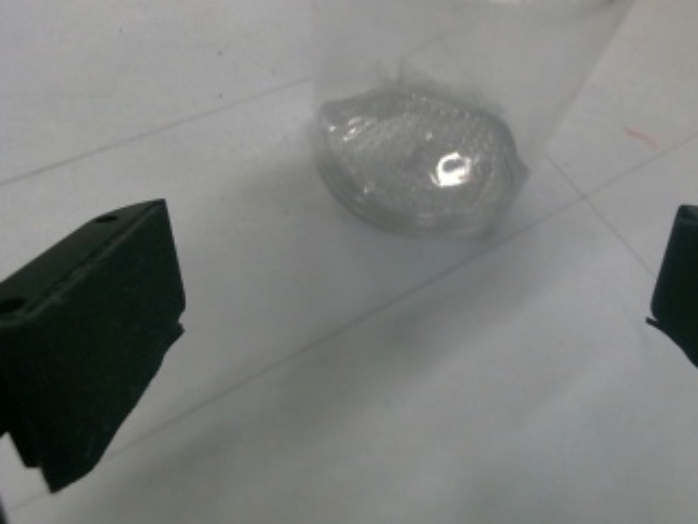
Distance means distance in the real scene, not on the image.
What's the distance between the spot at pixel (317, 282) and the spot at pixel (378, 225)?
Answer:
My estimate is 27 mm.
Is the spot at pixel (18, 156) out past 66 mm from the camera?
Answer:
Yes.
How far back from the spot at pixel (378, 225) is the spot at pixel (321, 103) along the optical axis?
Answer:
Around 23 mm deeper.
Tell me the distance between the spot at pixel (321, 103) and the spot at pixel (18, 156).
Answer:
99 mm or so.
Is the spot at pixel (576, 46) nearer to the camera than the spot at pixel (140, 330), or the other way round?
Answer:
The spot at pixel (140, 330), by the look of it.
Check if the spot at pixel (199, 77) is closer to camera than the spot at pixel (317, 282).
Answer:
No.
